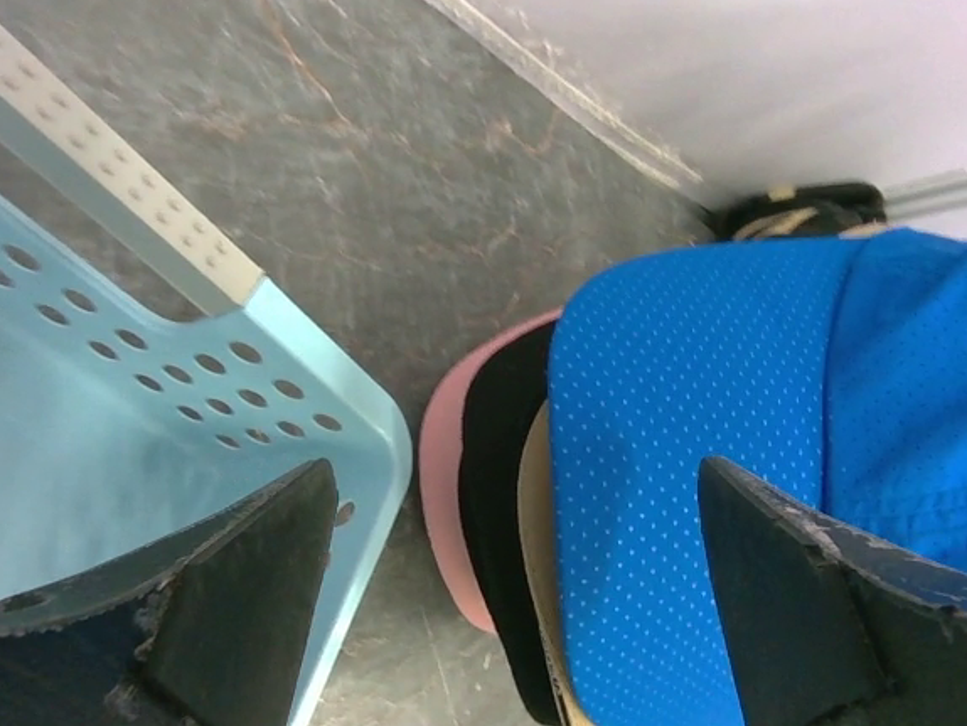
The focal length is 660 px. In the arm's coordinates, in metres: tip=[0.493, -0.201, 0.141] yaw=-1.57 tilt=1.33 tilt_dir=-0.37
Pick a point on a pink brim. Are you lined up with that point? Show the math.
Pink brim: at (442, 423)
Where the gripper would land, going straight down: (201, 498)
Offset right in the image ≈ 0.102 m
Offset up in the image ≈ 0.039 m
Image right, in the arm's axes = (cos(yaw), sin(yaw)) = (cos(-1.57), sin(-1.57)) = (0.001, -1.000)
Image up, in the arm's axes = (-sin(yaw), cos(yaw)) = (1.000, 0.001)
Move = offset right × image right + offset up × image up = 0.102 × (0.001, -1.000) + 0.039 × (1.000, 0.001) = (0.039, -0.102) m
Goal = tip + move = (0.493, -0.201) + (0.039, -0.102) = (0.532, -0.303) m
Distance to move = √(0.039² + (-0.102)²) = 0.109 m
Lined up (within 0.02 m)? 0.109 ≥ 0.02, so no
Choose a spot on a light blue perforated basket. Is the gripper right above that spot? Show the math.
Light blue perforated basket: at (125, 423)
Where the gripper would land, going straight down: (201, 498)
Offset right in the image ≈ -0.030 m
Offset up in the image ≈ 0.020 m
Image right, in the arm's axes = (cos(yaw), sin(yaw)) = (cos(-1.57), sin(-1.57)) = (0.001, -1.000)
Image up, in the arm's axes = (-sin(yaw), cos(yaw)) = (1.000, 0.001)
Move = offset right × image right + offset up × image up = -0.030 × (0.001, -1.000) + 0.020 × (1.000, 0.001) = (0.020, 0.030) m
Goal = tip + move = (0.493, -0.201) + (0.020, 0.030) = (0.513, -0.171) m
Distance to move = √(0.020² + 0.030²) = 0.036 m
Lined up (within 0.02 m)? 0.036 ≥ 0.02, so no
